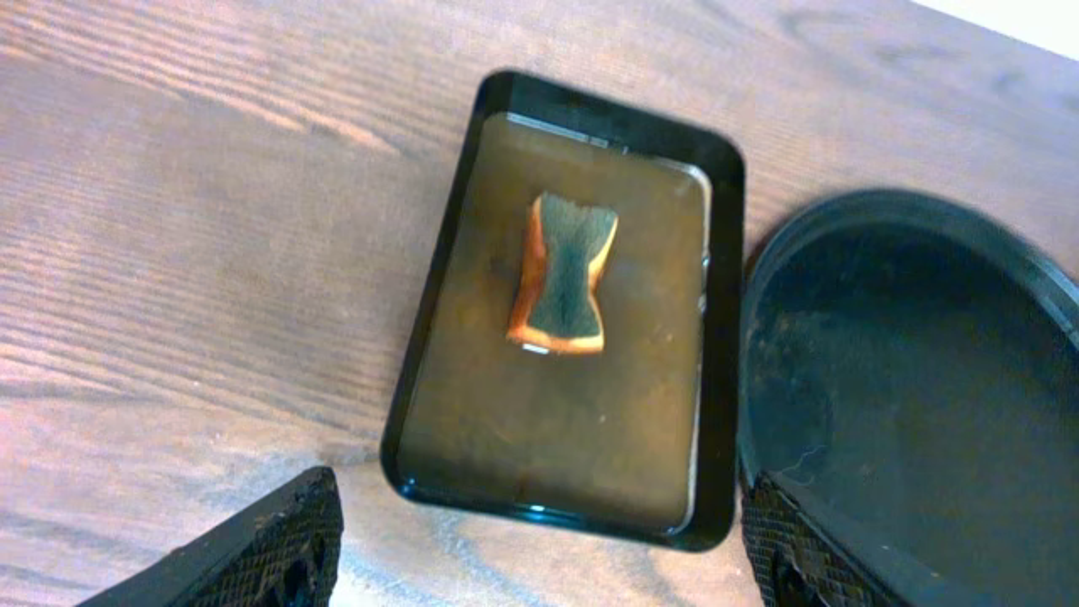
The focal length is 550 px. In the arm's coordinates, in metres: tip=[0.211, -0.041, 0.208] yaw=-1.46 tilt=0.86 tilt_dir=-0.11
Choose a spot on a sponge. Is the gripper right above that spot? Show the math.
Sponge: pixel (557, 322)
Where the gripper would land: (440, 510)
Gap right in the image ≈ 0.055 m
Gap up in the image ≈ 0.100 m
Image right, in the arm's axes = (cos(yaw), sin(yaw)) = (cos(-1.46), sin(-1.46)) = (0.111, -0.994)
Image up, in the arm's axes = (-sin(yaw), cos(yaw)) = (0.994, 0.111)
Move = gap right * image right + gap up * image up = 0.055 * (0.111, -0.994) + 0.100 * (0.994, 0.111) = (0.106, -0.044) m
Goal = tip + move = (0.211, -0.041) + (0.106, -0.044) = (0.317, -0.085) m
Distance to move = sqrt(0.106^2 + (-0.044)^2) = 0.115 m
Lined up (within 0.02 m)? 0.115 >= 0.02, so no
